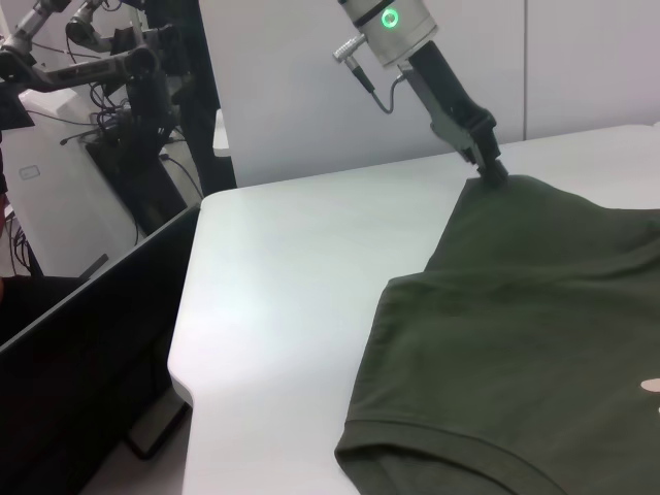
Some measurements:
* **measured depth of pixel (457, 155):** 81.9 cm
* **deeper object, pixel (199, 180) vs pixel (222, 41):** Pixel (199, 180)
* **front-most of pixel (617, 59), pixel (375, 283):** Pixel (375, 283)
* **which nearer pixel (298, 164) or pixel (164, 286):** Pixel (164, 286)
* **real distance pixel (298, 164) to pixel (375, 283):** 33.4 cm
